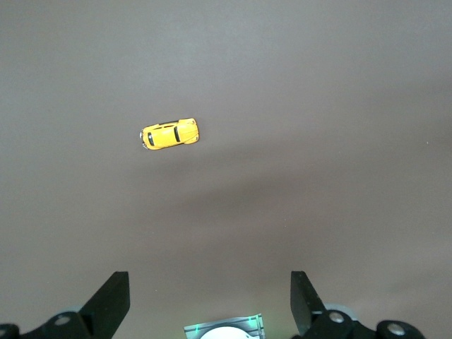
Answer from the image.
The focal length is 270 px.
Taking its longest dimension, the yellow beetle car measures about 0.108 meters.
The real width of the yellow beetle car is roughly 0.044 meters.
